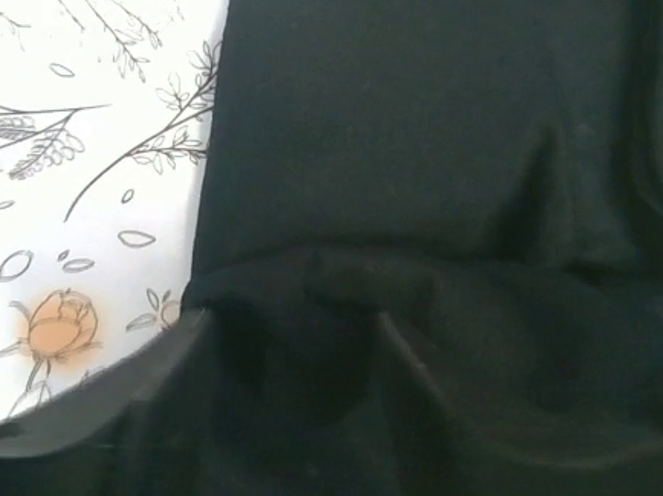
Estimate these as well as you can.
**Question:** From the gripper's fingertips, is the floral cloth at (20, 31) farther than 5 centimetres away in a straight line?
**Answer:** yep

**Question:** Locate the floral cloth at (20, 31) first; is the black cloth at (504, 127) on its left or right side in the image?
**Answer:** right

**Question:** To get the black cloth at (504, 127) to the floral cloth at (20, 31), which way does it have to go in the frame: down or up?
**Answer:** up

